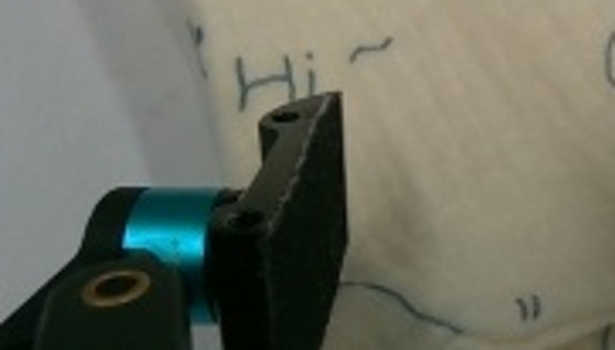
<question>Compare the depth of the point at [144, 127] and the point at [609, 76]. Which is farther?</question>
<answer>point at [144, 127]</answer>
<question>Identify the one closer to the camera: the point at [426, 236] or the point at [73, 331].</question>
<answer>point at [73, 331]</answer>
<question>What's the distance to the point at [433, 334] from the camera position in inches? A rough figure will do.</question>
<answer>4</answer>
